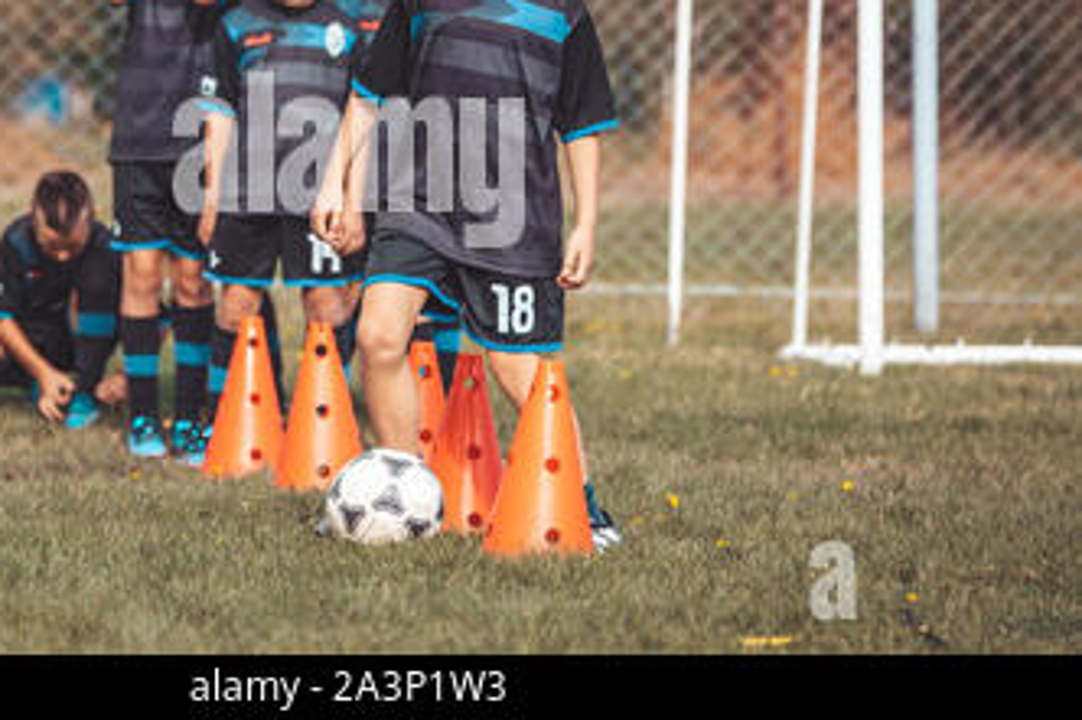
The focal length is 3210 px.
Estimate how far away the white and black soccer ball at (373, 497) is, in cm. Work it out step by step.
Edge pixels: (322, 502), (444, 501)
Real size ≈ 28.2 cm
Size in pixels = √((444 − 322)² + (502 − 501)²) = 122 px
Depth = focal length × real size ÷ size in pixels = 3210 × 28.2 ÷ 122 = 742.0 cm
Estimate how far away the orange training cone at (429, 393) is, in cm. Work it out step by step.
Edge pixels: (418, 340), (431, 457)
Real size ≈ 34.2 cm
Size in pixels = √((431 − 418)² + (457 − 340)²) = 118 px
Depth = focal length × real size ÷ size in pixels = 3210 × 34.2 ÷ 118 = 930.4 cm
